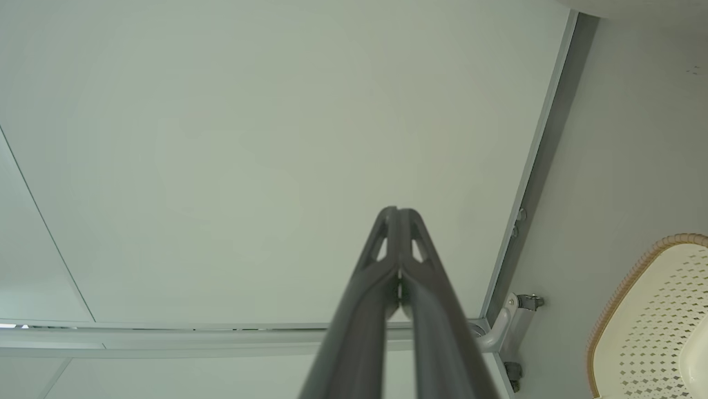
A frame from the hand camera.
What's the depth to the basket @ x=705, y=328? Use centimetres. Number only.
40.1
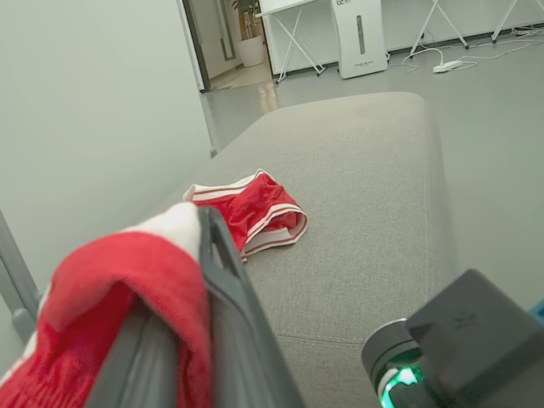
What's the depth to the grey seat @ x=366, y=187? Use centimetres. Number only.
68.4
